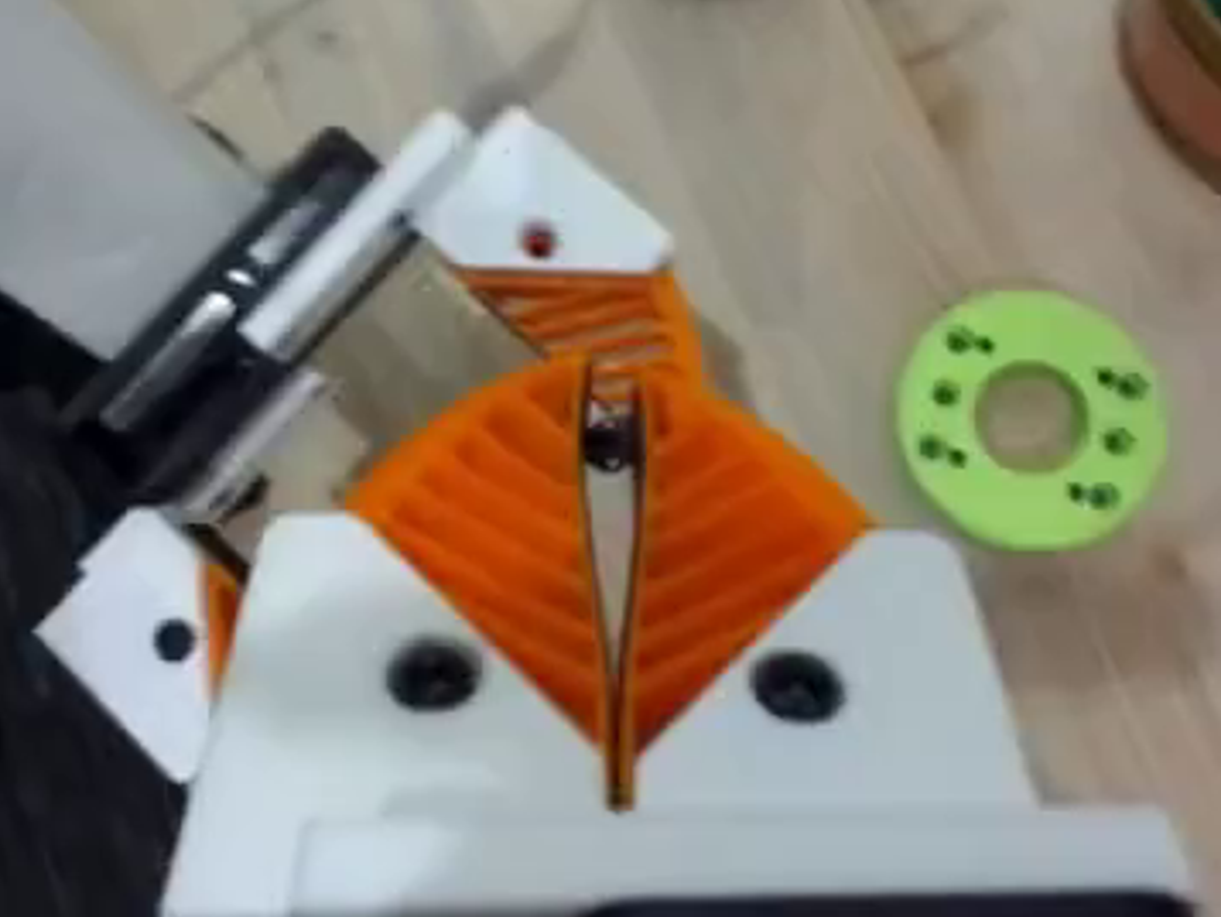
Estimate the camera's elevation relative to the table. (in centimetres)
45.7 cm
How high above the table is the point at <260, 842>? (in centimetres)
37.9 cm
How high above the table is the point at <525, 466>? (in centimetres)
33.8 cm
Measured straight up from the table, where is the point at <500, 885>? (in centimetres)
38.4 cm
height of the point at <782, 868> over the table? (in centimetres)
38.0 cm
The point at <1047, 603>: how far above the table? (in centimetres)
0.0 cm
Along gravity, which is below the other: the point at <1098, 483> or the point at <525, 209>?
the point at <1098, 483>
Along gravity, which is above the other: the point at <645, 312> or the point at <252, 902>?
the point at <252, 902>
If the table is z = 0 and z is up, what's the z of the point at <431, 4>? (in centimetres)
0.0 cm
